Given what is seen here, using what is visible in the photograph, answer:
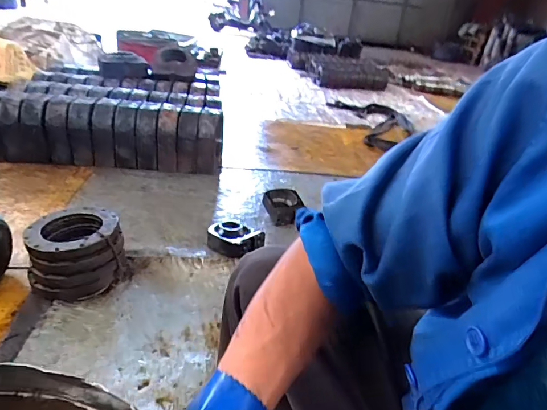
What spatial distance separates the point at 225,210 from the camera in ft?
5.929

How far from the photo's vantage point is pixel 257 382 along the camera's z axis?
1.159 feet

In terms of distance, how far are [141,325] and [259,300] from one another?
0.827 meters

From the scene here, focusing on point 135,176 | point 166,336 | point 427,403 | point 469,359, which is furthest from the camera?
point 135,176

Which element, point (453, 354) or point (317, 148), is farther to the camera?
point (317, 148)

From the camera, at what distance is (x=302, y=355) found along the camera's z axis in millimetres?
385

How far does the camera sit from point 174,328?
1127 mm

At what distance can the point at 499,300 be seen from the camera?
25.6 centimetres

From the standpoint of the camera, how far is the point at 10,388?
0.551 meters

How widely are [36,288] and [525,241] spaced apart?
4.044ft

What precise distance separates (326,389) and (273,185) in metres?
1.695

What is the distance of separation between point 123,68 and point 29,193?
4.209 ft

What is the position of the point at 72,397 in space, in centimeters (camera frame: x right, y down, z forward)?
(-26.7, 25.6, 53.8)

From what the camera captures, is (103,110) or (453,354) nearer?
(453,354)

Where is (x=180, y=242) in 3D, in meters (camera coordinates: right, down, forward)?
(-0.346, 0.139, 1.497)

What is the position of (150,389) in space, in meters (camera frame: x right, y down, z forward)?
(-0.288, 0.433, 0.946)

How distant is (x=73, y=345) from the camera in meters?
1.016

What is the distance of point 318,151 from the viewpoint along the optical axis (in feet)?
9.447

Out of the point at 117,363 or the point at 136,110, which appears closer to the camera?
the point at 117,363

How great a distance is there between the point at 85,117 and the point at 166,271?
3.498 ft

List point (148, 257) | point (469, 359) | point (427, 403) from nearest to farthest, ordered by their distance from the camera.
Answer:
point (469, 359) < point (427, 403) < point (148, 257)

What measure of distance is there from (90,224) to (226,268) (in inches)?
17.65

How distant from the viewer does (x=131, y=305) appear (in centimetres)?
116.0
